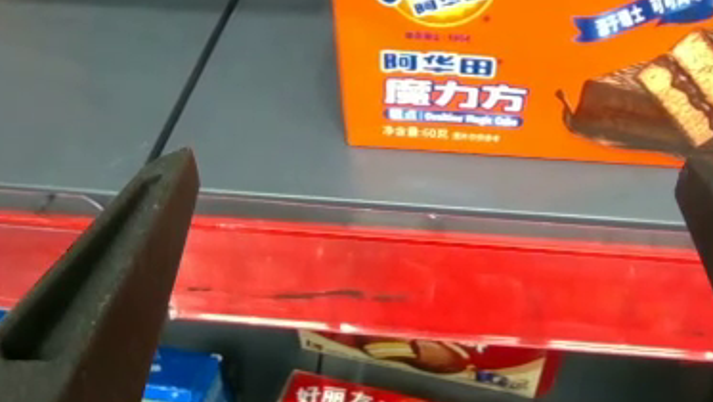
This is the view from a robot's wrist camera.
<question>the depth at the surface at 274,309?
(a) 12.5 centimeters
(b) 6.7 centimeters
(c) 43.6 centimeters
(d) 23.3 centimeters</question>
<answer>d</answer>
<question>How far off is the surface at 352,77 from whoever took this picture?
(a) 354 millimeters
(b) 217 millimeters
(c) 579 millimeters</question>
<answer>b</answer>
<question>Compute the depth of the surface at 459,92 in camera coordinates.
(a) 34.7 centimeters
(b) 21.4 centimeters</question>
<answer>b</answer>
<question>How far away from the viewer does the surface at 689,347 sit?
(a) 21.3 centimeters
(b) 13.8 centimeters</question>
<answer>a</answer>
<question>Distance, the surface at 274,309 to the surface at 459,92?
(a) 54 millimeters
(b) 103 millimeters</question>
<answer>b</answer>
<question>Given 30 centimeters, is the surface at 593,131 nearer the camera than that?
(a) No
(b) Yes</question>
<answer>b</answer>
